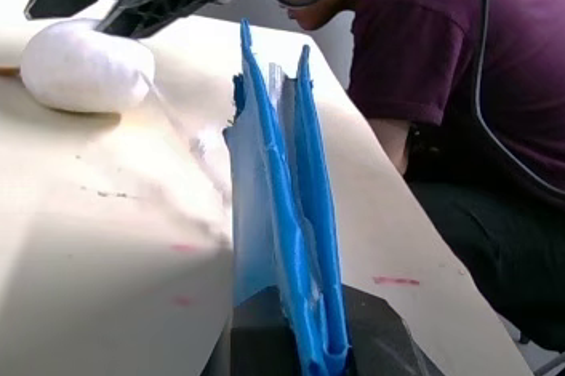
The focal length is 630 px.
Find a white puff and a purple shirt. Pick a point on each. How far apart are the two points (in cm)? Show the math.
White puff: at (82, 69), depth ~ 31.7 cm
Purple shirt: at (562, 104), depth ~ 86.9 cm
Difference across the image ~ 53.4 cm
Depth difference = 86.9 - 31.7 = 55.2 cm
Distance = sqrt(difference across the image**2 + depth difference**2) = sqrt(53.4**2 + 55.2**2) = 76.8 cm
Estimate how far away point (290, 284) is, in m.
0.075
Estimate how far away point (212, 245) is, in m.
0.248
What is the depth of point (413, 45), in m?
0.839
